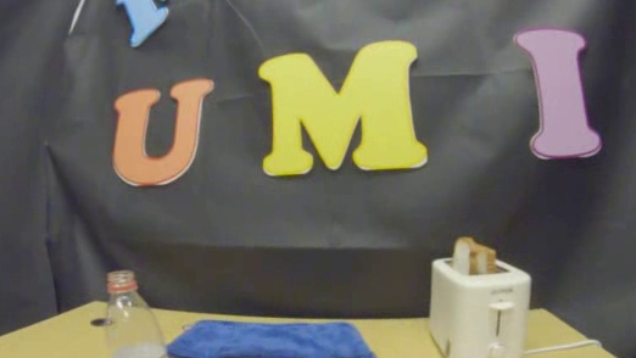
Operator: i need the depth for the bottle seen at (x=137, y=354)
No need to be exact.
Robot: 13 inches or so.
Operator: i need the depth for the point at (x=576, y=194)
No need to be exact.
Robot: 27 inches or so.
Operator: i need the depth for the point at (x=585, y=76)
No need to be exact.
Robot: 27 inches or so.
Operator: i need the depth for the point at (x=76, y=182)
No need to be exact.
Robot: 38 inches or so.
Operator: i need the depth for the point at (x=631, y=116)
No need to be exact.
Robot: 25 inches or so.
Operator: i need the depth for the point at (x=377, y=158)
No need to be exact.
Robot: 33 inches or so.
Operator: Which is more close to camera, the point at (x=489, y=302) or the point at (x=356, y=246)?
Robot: I'd say the point at (x=489, y=302).
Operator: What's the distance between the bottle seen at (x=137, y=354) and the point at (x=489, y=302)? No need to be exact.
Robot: roughly 19 inches
